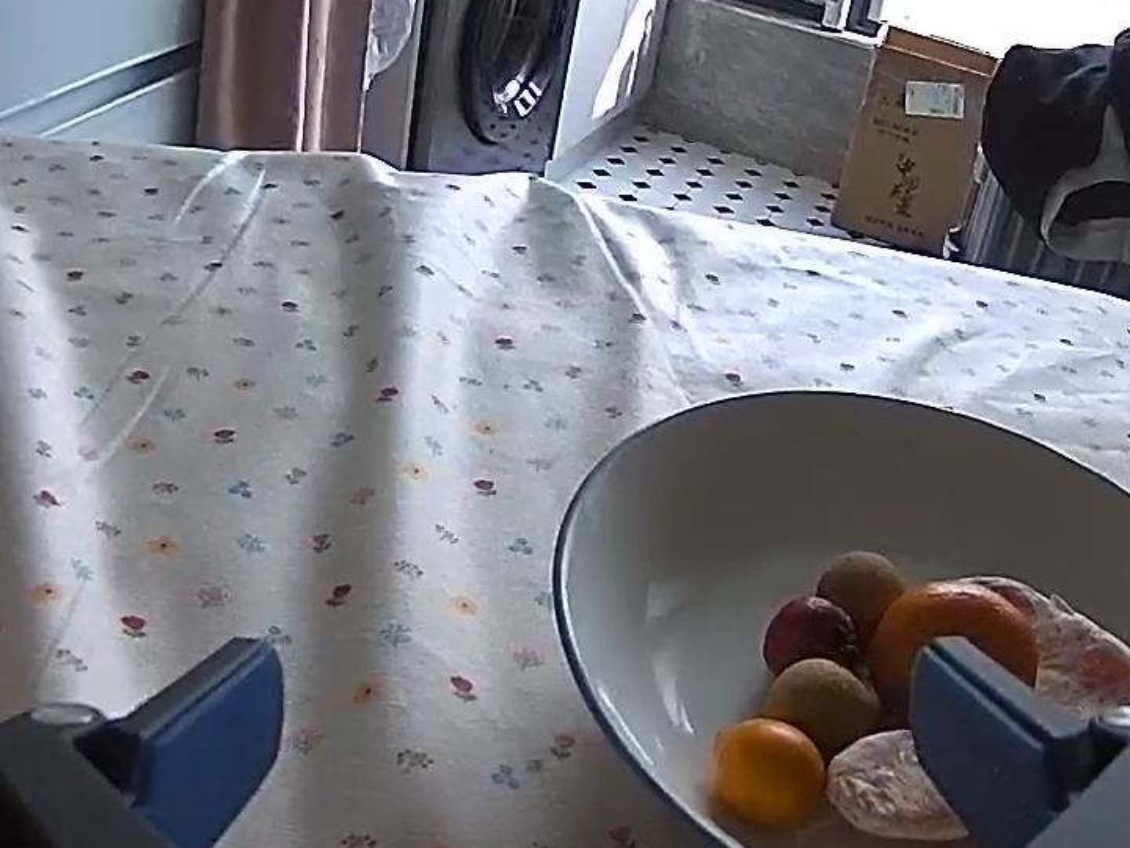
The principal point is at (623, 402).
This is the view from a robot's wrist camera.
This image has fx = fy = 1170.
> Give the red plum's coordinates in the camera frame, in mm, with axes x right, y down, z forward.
55, 65, 289
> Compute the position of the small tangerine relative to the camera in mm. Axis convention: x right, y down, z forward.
38, 88, 248
